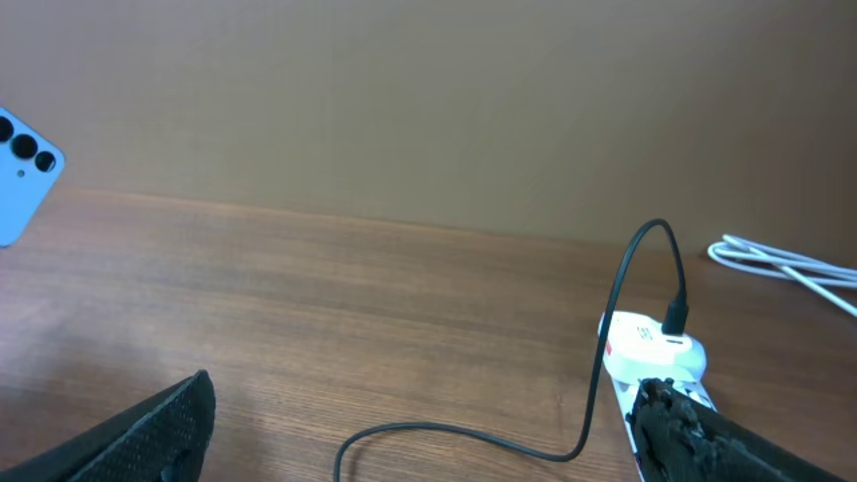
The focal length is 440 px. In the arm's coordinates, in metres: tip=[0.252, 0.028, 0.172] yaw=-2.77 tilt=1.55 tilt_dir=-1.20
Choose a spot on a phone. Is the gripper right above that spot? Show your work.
Phone: at (20, 172)
Spot straight below the gripper: below the image
Error right in the image ≈ -0.240 m
Error up in the image ≈ 0.176 m
Image right, in the arm's axes = (cos(yaw), sin(yaw)) = (cos(-2.77), sin(-2.77)) = (-0.932, -0.363)
Image up, in the arm's axes = (-sin(yaw), cos(yaw)) = (0.363, -0.932)
Move = error right × image right + error up × image up = -0.240 × (-0.932, -0.363) + 0.176 × (0.363, -0.932) = (0.288, -0.077) m
Goal = tip + move = (0.252, 0.028) + (0.288, -0.077) = (0.540, -0.049) m
Length of the move = √(0.288² + (-0.077)²) = 0.298 m
Lined up (within 0.02 m)? 0.298 ≥ 0.02, so no
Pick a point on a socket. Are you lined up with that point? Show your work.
Socket: at (652, 351)
Spot straight below the gripper: below the image
Error right in the image ≈ 0.179 m
Error up in the image ≈ 0.187 m
Image right, in the arm's axes = (cos(yaw), sin(yaw)) = (cos(-2.77), sin(-2.77)) = (-0.932, -0.363)
Image up, in the arm's axes = (-sin(yaw), cos(yaw)) = (0.363, -0.932)
Move = error right × image right + error up × image up = 0.179 × (-0.932, -0.363) + 0.187 × (0.363, -0.932) = (-0.099, -0.239) m
Goal = tip + move = (0.252, 0.028) + (-0.099, -0.239) = (0.153, -0.211) m
Length of the move = √((-0.099)² + (-0.239)²) = 0.259 m
Lined up (within 0.02 m)? 0.259 ≥ 0.02, so no
